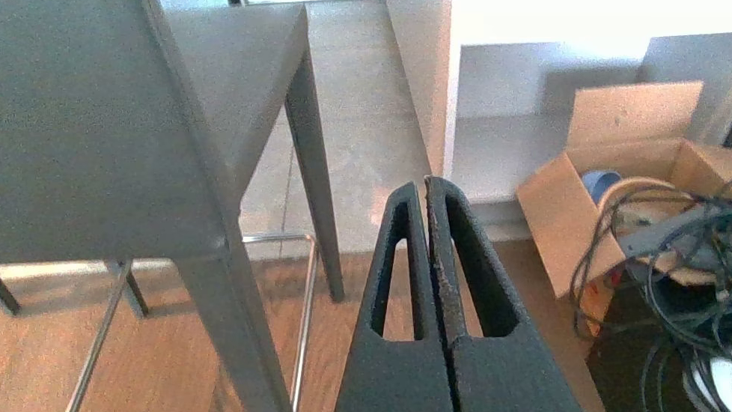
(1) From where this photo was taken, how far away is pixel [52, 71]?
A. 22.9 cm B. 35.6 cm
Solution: A.
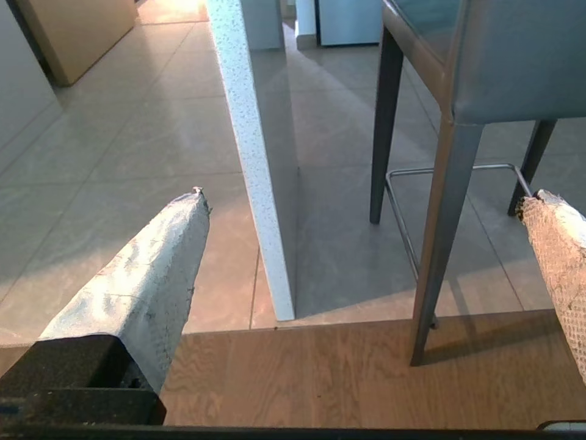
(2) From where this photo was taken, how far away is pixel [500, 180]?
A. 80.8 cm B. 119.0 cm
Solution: B.
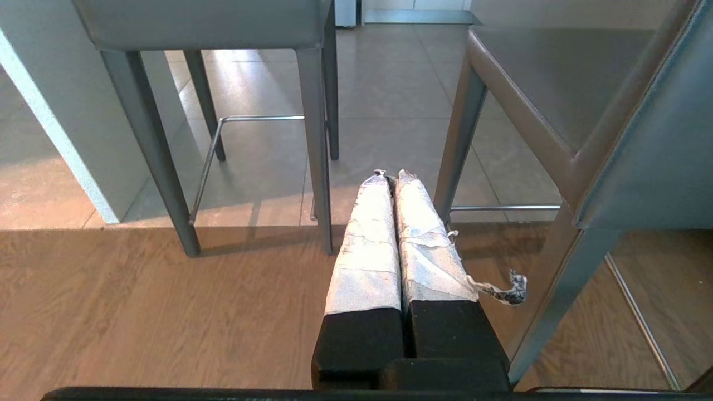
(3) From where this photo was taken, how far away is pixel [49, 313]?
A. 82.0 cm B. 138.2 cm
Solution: A.
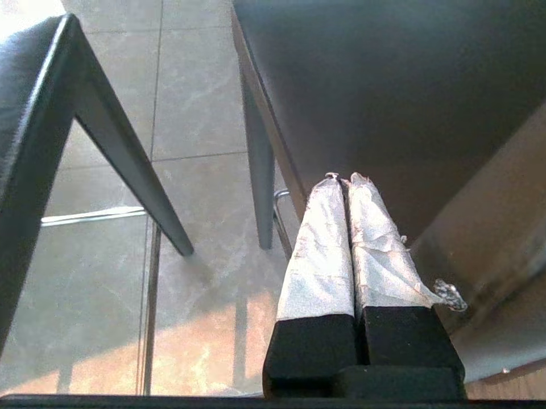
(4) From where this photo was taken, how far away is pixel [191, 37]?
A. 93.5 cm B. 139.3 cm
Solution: B.
